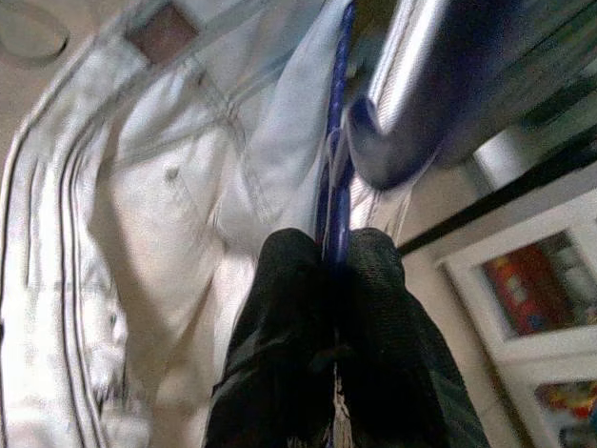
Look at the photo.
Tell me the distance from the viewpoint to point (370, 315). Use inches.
Approximately 2.6 inches.
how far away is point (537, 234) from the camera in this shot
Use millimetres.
Depth: 939 millimetres.
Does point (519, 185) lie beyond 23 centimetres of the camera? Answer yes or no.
Yes.
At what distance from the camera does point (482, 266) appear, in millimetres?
That's 1077 millimetres.
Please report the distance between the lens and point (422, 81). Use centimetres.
Maybe 6.2 centimetres.
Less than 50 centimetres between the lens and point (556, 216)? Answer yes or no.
No.
